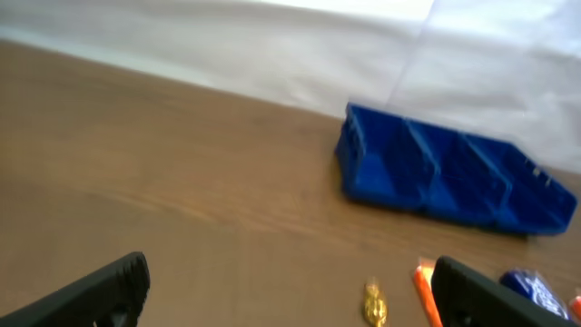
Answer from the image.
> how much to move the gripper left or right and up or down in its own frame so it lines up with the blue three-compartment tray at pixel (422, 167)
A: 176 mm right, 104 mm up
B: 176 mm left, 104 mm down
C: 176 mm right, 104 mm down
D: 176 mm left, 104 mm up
C
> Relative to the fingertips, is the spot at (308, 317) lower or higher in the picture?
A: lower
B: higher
A
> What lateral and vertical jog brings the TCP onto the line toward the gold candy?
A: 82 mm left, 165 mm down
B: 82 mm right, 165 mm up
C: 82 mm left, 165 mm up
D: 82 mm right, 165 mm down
D
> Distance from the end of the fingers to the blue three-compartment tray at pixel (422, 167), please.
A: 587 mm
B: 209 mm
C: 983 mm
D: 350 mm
D
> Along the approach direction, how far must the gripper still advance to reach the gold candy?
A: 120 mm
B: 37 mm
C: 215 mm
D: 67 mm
A
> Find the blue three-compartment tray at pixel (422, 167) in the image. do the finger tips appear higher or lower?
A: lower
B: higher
A
